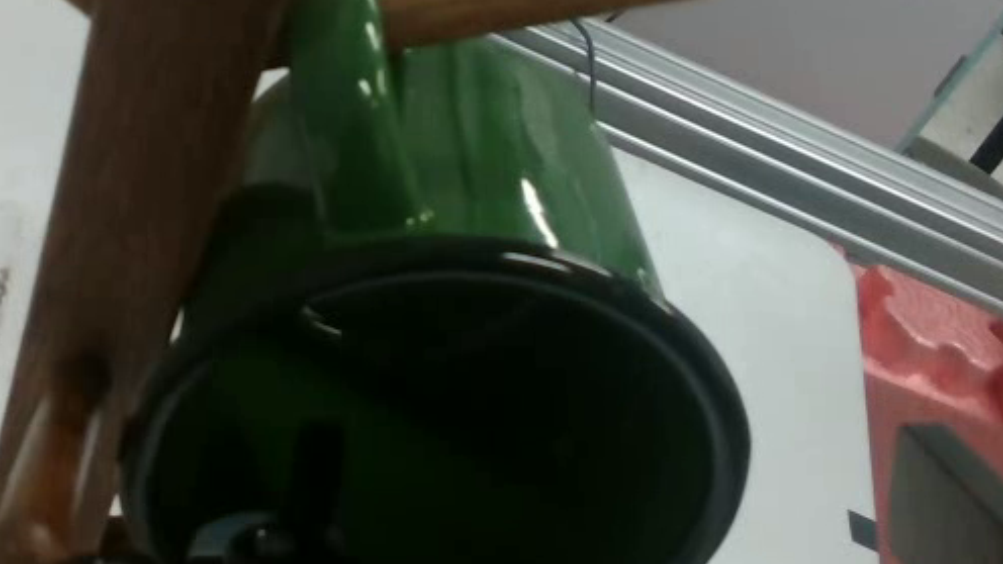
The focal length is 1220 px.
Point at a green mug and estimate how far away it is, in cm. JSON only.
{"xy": [502, 318], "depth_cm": 22.0}
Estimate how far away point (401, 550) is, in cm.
22.2
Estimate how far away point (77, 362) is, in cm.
18.9
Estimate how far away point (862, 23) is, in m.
1.04
